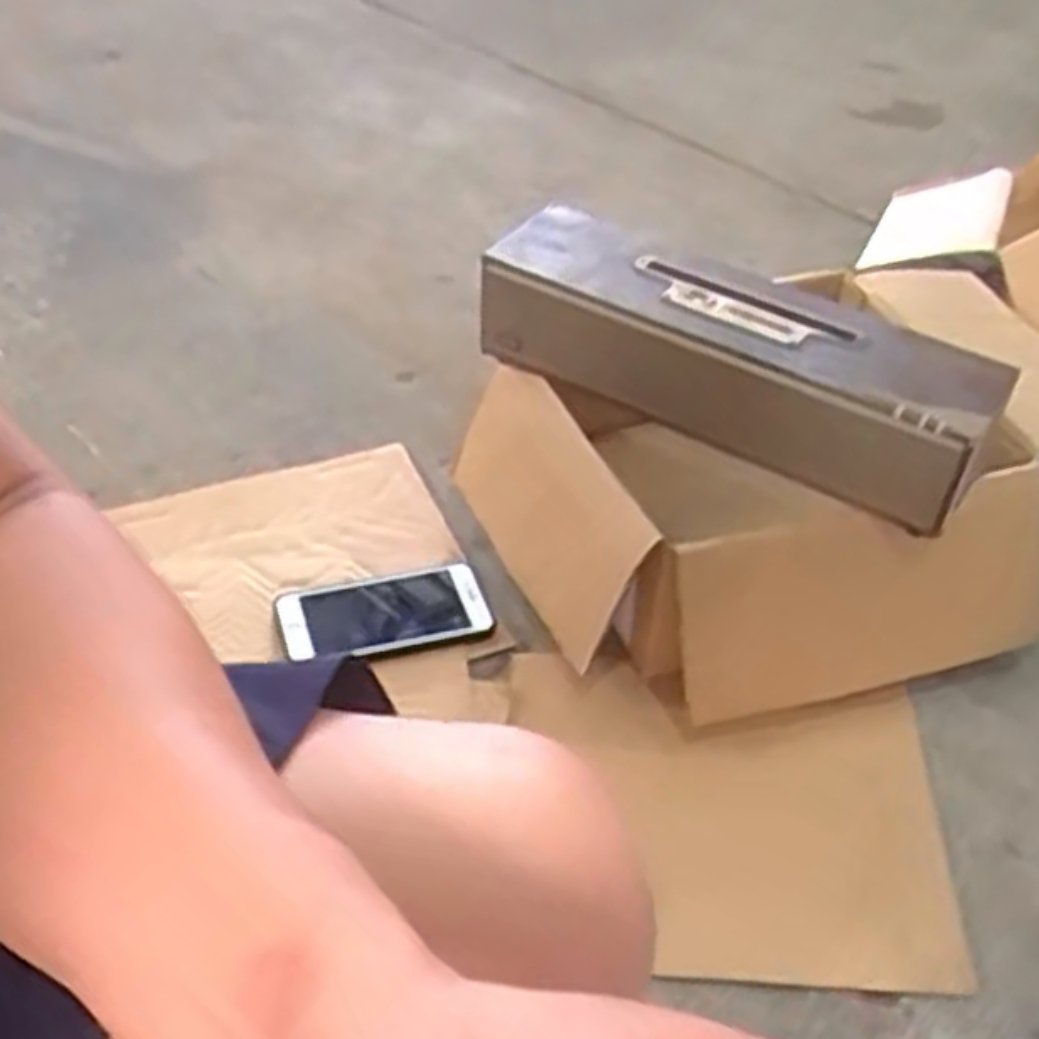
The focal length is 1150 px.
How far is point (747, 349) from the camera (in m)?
0.802
